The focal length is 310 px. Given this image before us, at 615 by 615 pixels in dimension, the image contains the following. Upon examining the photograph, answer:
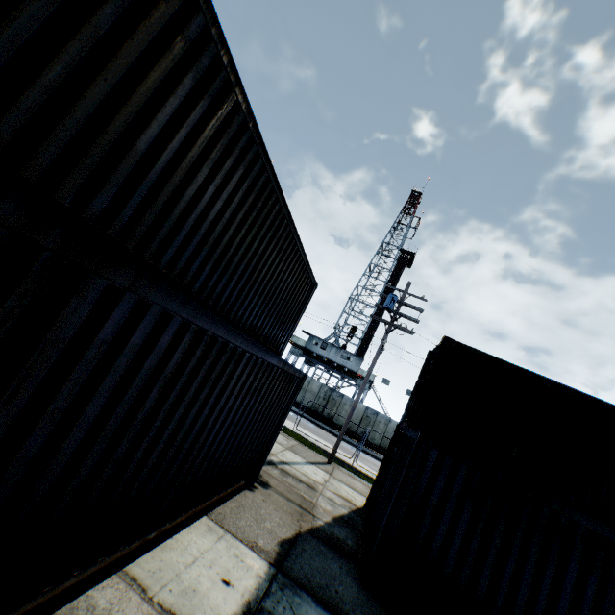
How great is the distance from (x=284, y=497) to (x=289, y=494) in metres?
0.39

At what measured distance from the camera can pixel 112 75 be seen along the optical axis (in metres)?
2.87

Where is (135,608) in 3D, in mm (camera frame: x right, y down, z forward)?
(-1784, 3115, 3180)

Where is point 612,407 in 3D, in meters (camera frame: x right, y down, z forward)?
(8.16, 2.69, 8.23)

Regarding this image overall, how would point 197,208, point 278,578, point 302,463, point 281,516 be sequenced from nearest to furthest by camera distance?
point 197,208
point 278,578
point 281,516
point 302,463

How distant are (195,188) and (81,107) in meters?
1.61

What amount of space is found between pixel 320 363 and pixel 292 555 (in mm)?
31945

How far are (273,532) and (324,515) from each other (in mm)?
2602

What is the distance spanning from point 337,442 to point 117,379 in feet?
44.6

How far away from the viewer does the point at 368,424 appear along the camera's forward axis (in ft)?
97.6

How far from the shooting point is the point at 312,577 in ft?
17.2

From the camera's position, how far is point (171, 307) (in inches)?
104

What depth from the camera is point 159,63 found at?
126 inches

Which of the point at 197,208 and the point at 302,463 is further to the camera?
the point at 302,463

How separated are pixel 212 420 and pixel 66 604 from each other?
6.83ft

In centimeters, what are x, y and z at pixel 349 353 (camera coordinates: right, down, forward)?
(486, 531, 3578)

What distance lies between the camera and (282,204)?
654 cm

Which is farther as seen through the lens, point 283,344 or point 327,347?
point 327,347

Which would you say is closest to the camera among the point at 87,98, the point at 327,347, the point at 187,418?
the point at 87,98

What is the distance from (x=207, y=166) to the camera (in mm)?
4312

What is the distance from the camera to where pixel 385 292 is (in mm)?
42688

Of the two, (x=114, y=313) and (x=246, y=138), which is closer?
(x=114, y=313)

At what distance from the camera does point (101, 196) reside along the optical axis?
10.5ft
